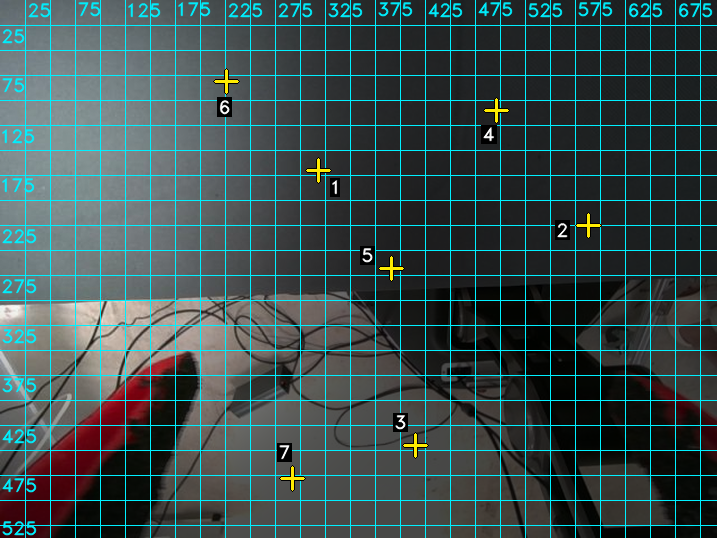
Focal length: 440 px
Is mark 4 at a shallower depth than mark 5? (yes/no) Yes
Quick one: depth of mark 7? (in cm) 170.7
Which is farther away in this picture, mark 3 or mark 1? mark 3
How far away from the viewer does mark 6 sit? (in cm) 20.1
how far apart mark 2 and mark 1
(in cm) 15.4
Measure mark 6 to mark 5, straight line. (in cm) 12.8
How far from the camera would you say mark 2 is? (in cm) 24.5
